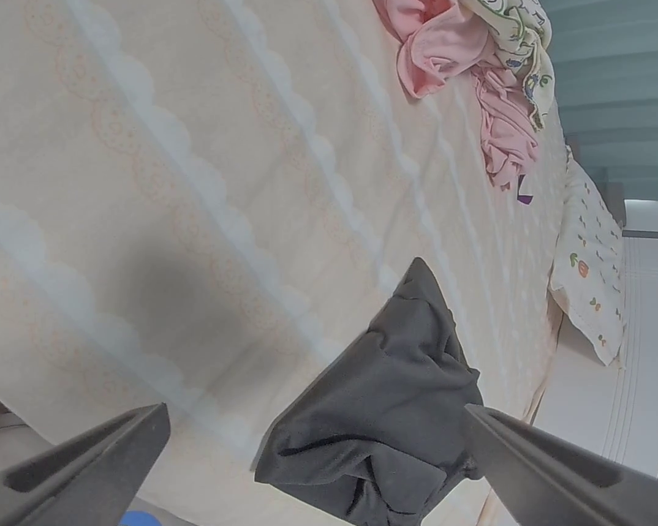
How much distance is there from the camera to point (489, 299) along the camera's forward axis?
1.425 feet

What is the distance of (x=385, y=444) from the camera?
0.218 metres

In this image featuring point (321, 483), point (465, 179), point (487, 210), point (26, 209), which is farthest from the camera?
point (487, 210)

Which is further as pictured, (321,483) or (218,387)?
(321,483)

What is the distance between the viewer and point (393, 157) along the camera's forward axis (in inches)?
9.64

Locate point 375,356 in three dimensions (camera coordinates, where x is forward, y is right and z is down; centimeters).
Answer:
(21.1, 3.2, 6.3)

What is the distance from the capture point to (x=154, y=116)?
122 mm

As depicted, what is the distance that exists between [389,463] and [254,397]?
0.425 ft

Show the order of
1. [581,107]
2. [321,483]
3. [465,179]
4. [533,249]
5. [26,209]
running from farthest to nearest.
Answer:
[581,107] → [533,249] → [465,179] → [321,483] → [26,209]

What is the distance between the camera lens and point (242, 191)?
0.158m

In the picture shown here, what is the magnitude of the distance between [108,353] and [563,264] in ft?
3.136

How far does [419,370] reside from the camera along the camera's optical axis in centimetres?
22.6

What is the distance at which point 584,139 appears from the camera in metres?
1.260

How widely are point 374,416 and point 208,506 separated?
0.404ft

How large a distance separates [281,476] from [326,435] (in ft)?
0.127

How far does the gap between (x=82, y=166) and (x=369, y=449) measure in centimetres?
23.5

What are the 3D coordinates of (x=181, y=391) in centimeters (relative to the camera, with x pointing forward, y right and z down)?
(14.0, -7.2, 6.4)

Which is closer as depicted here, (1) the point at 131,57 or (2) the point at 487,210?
(1) the point at 131,57

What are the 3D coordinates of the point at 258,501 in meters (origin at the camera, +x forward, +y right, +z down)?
(0.179, -0.045, 0.160)

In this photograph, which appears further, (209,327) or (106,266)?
(209,327)

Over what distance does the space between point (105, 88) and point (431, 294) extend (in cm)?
24.7

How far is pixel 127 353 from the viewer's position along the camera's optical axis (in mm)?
122

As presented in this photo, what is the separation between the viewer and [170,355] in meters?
0.136
